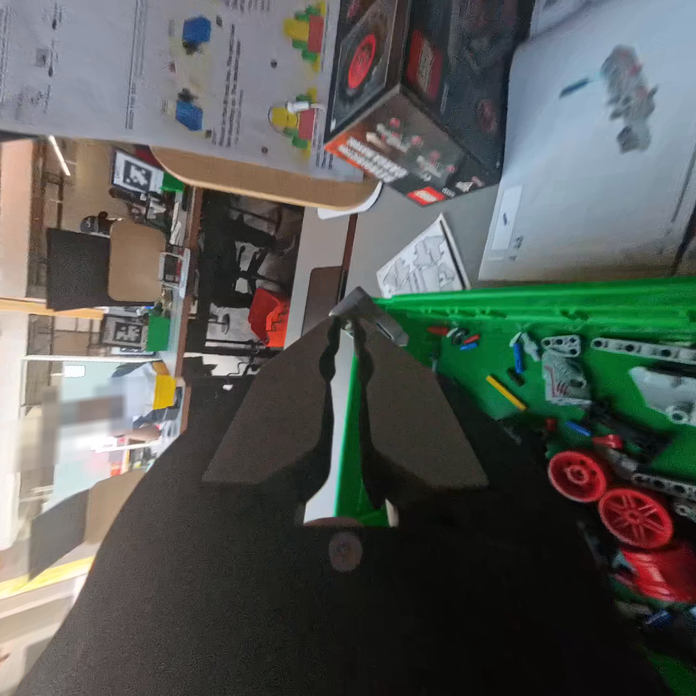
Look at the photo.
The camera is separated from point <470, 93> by 22.2 cm.
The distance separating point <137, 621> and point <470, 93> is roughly 31.9 cm.
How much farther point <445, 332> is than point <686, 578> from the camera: 14.2 cm.
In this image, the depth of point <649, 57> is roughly 18.2 cm.
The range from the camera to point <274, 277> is 249.4 cm.
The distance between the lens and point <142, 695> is 3.7 cm.
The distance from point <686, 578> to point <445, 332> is 21.2 cm.
